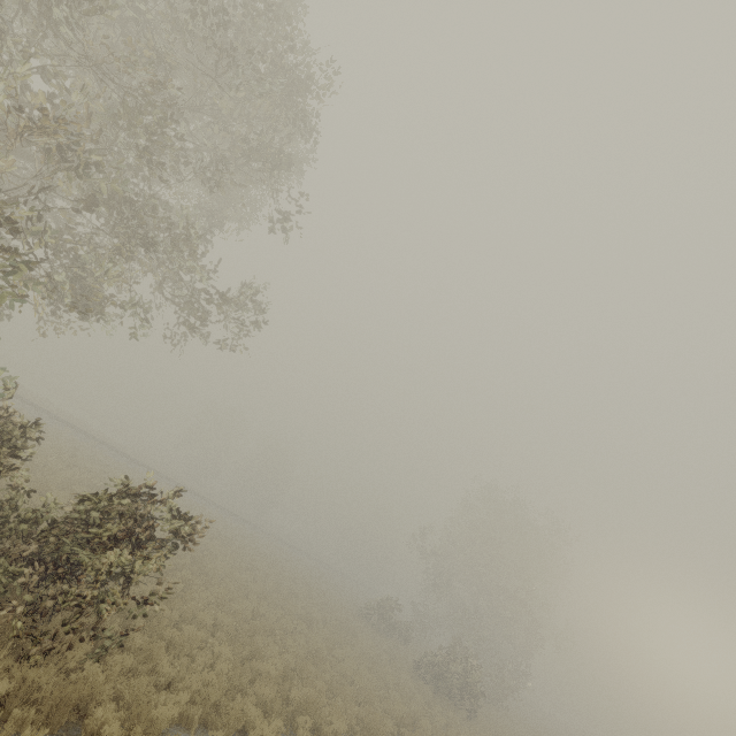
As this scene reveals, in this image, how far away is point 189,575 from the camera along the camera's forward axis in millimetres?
14945

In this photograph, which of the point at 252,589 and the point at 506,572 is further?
the point at 506,572

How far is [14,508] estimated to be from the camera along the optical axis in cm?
851

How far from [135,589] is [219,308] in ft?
30.4

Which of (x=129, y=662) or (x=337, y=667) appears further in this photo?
(x=337, y=667)

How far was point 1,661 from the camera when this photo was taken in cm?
627

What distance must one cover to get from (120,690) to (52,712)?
1598 millimetres

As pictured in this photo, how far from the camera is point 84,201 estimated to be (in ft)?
27.9

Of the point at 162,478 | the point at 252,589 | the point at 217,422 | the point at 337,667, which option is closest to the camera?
the point at 337,667

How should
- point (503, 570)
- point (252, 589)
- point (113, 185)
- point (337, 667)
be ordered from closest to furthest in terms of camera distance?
point (113, 185), point (337, 667), point (252, 589), point (503, 570)

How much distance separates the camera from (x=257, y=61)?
32.5 feet

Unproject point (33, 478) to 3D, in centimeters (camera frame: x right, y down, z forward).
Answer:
(-1405, 467, 1548)

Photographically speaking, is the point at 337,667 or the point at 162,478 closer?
the point at 337,667

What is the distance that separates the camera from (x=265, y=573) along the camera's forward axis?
2636cm

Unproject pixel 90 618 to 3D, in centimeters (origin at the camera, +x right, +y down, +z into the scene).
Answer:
(-635, 572, 841)

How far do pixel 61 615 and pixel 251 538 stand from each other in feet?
105

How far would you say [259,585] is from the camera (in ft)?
66.6

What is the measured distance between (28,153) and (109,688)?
13853 mm

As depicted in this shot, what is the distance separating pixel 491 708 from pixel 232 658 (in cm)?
2847
